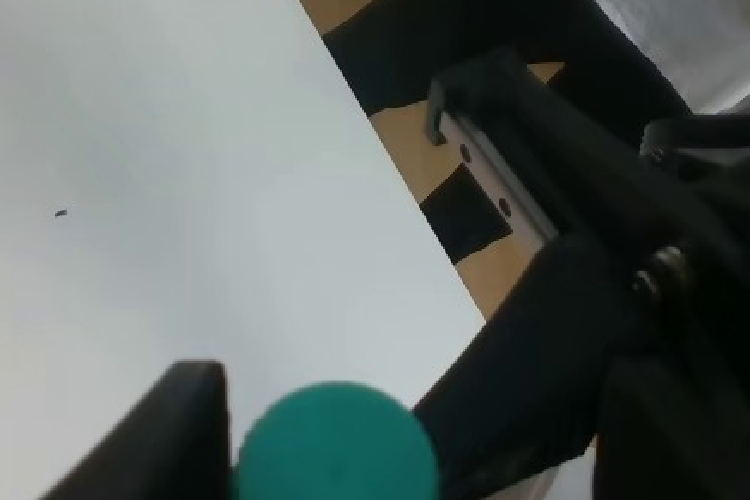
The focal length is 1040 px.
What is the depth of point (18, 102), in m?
0.443
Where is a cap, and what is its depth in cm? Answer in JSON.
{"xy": [337, 478], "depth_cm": 10.1}
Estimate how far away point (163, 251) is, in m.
0.477
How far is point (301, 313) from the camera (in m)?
0.543
